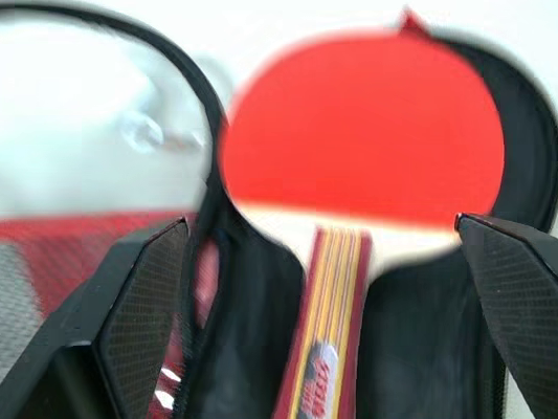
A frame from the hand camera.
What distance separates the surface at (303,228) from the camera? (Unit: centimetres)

20.1 cm

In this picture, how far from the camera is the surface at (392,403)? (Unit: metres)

0.175 m

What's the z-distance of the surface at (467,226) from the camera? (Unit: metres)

0.102 m

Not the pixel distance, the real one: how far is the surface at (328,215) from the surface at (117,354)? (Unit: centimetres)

14.7 cm

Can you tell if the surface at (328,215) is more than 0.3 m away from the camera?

no

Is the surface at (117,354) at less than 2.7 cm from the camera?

no

